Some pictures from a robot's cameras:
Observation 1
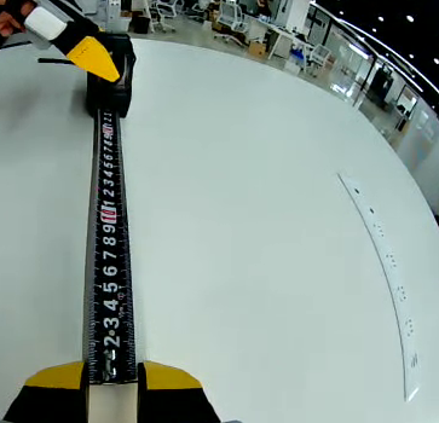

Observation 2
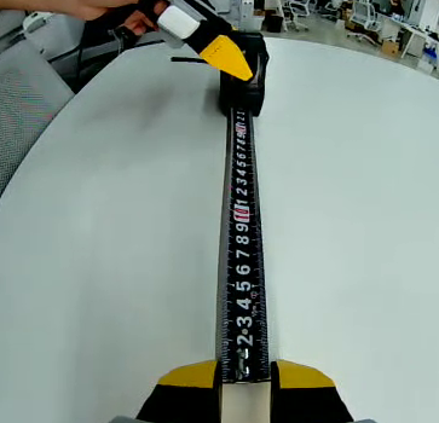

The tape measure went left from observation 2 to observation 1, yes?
yes
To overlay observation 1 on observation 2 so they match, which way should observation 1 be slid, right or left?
right
